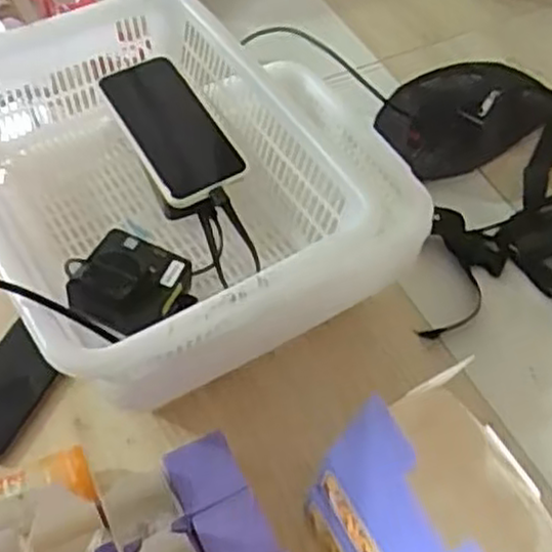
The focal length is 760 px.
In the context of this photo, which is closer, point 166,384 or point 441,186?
point 166,384

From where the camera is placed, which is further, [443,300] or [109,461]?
[443,300]

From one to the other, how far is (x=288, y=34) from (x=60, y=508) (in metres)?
0.59

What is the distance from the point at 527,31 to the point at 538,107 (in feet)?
0.86

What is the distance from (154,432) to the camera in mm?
788

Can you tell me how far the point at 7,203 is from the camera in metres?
0.68

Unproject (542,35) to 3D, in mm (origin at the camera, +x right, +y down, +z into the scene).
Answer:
(446, -403, 1234)

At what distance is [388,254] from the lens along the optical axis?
697mm

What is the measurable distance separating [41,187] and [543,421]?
0.56 m

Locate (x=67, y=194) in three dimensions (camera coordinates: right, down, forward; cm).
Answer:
(-19.2, -7.6, 70.0)

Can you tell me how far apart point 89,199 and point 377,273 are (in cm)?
27.7

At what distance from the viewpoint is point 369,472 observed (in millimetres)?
596

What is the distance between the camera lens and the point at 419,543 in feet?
1.88

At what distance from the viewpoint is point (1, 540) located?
626 millimetres

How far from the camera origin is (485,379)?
0.82m

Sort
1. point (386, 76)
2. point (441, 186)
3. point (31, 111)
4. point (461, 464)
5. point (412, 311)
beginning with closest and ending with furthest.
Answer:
point (461, 464), point (31, 111), point (412, 311), point (441, 186), point (386, 76)

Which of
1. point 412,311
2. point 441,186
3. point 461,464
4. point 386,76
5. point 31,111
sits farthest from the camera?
point 386,76

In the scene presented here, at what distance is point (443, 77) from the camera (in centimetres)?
103.7

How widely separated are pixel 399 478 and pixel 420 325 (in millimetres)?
290

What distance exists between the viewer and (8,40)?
69.6cm

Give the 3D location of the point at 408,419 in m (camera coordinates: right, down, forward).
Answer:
(0.112, 0.120, 0.649)

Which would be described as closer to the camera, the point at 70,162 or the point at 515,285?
the point at 70,162

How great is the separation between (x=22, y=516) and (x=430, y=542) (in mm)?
336
